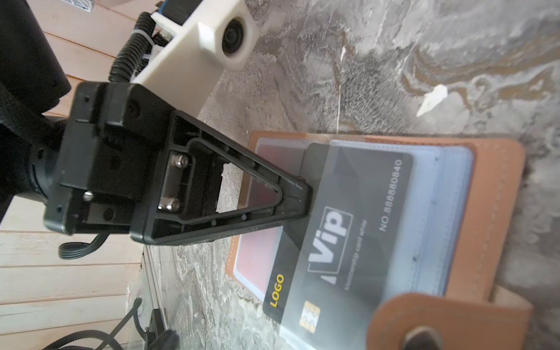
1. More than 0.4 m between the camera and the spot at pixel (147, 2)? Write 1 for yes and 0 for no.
1
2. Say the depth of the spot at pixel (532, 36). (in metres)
0.080 m
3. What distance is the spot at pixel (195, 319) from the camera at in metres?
0.282 m
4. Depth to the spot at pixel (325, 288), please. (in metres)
0.120 m
